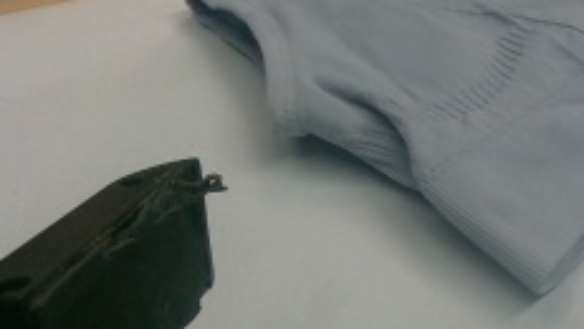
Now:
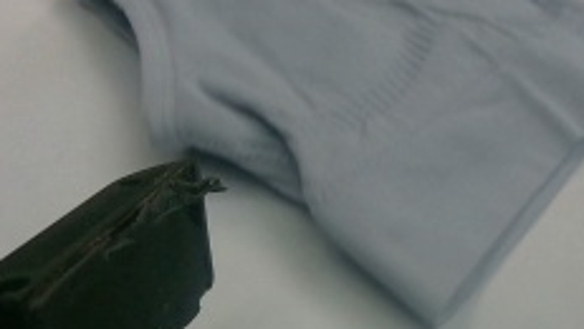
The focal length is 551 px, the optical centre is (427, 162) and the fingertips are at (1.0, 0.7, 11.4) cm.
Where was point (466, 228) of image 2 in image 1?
[565, 211]
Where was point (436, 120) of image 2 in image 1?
[531, 114]
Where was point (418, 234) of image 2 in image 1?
[520, 210]
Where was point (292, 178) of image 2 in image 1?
[400, 159]
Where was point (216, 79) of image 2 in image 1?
[330, 76]
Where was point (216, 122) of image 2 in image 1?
[332, 111]
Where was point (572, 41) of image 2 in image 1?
out of view
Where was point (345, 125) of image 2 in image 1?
[447, 115]
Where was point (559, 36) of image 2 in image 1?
out of view
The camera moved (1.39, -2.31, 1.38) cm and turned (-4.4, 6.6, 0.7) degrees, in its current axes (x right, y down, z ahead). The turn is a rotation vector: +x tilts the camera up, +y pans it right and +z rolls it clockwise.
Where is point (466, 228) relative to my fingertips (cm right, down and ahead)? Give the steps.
In image 1: (565, 211)
Lens distortion: small
Without the rotation = (565, 211) rotated by (4.4, -6.6, -0.7) degrees = (499, 167)
Shift in y = 167 - 228 = -61 px
Pixels from centre = 167 - 162 = 5 px
Depth = (focal length × move down - pixels from centre × move ahead) / shift = (551 × (-2.31) - 5 × 1.38) / (-61) = (-1272.81 - 6.9) / (-61) = -1279.71 / (-61) = 21.0 cm
Right of the camera = (x - centre x) × depth / focal length = (466 - 427) × 21.0 / 551 = 1.5 cm
Down from the camera = (y - centre y) × depth / focal length = (228 - 162) × 21.0 / 551 = 2.5 cm
From the fingertips = (right, down, depth) - fingertips = (1.5, 2.5, 21.0) - (1.0, 0.7, 11.4) = (0.5, 1.8, 9.6) cm
Between the fingers? no
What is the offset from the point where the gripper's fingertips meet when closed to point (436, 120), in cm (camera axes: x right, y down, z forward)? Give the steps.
In image 1: (531, 114)
Lens distortion: small
Without the rotation = (531, 114) rotated by (4.4, -6.6, -0.7) degrees = (466, 71)
Shift in y = 71 - 120 = -49 px
Pixels from centre = 71 - 162 = -91 px
Depth = (focal length × move down - pixels from centre × move ahead) / shift = (551 × (-2.31) - (-91) × 1.38) / (-49) = (-1272.81 - (-125.58)) / (-49) = -1147.23 / (-49) = 23.4 cm
Right of the camera = (x - centre x) × depth / focal length = (436 - 427) × 23.4 / 551 = 0.4 cm
Down from the camera = (y - centre y) × depth / focal length = (120 - 162) × 23.4 / 551 = -1.8 cm
From the fingertips = (right, down, depth) - fingertips = (0.4, -1.8, 23.4) - (1.0, 0.7, 11.4) = (-0.6, -2.5, 12.0) cm
Between the fingers? no
